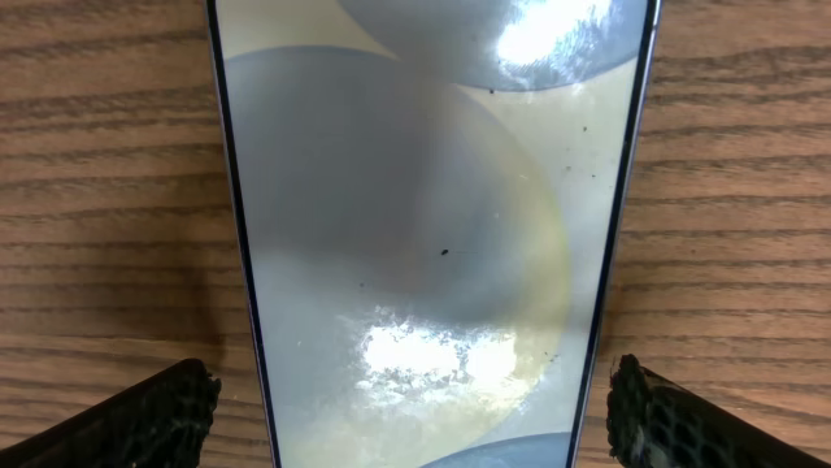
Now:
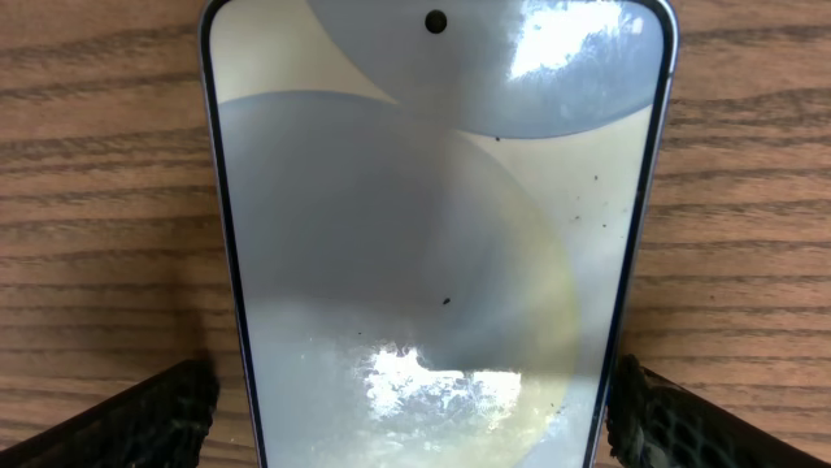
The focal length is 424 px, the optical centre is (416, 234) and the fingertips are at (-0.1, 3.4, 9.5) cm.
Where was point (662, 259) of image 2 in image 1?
[646, 214]
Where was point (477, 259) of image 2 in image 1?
[472, 210]
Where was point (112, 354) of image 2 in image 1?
[118, 312]
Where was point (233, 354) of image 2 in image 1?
[237, 310]
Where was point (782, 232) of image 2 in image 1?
[759, 187]
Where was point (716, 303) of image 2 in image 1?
[697, 257]
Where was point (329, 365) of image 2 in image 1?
[331, 317]
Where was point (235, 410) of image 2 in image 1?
[240, 366]
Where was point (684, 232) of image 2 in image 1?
[667, 187]
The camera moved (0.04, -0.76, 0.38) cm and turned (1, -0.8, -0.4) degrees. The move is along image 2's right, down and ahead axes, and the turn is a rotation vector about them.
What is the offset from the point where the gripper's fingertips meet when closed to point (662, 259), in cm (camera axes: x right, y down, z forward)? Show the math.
Same point in image 1: (646, 214)
Lens distortion: small
Without the rotation = (646, 214) rotated by (-1, 0.8, 0.4) degrees = (654, 223)
Shift in y = 223 - 259 = -36 px
Pixels from centre = 223 - 234 = -11 px
Depth = (focal length · move down - pixels from centre · move ahead) / shift = (424 · (-0.76) - (-11) · 0.38) / (-36) = (-322.24 - (-4.18)) / (-36) = -318.06 / (-36) = 8.8 cm
Right of the camera = (x - centre x) · depth / focal length = (662 - 416) · 8.8 / 424 = 5.1 cm
Down from the camera = (y - centre y) · depth / focal length = (259 - 234) · 8.8 / 424 = 0.5 cm
Offset = (right, down, depth) - fingertips = (5.1, 0.5, 8.8) - (-0.1, 3.4, 9.5) = (5.2, -2.9, -0.7) cm
Between the fingers? no
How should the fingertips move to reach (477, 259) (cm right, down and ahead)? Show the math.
Same point in image 1: (472, 210)
Lens distortion: small
Without the rotation = (472, 210) rotated by (-1, 0.8, 0.4) degrees = (478, 218)
Shift in y = 218 - 259 = -41 px
Pixels from centre = 218 - 234 = -16 px
Depth = (focal length · move down - pixels from centre · move ahead) / shift = (424 · (-0.76) - (-16) · 0.38) / (-41) = (-322.24 - (-6.08)) / (-41) = -316.16 / (-41) = 7.7 cm
Right of the camera = (x - centre x) · depth / focal length = (477 - 416) · 7.7 / 424 = 1.1 cm
Down from the camera = (y - centre y) · depth / focal length = (259 - 234) · 7.7 / 424 = 0.5 cm
Offset = (right, down, depth) - fingertips = (1.1, 0.5, 7.7) - (-0.1, 3.4, 9.5) = (1.2, -2.9, -1.8) cm
Between the fingers? no
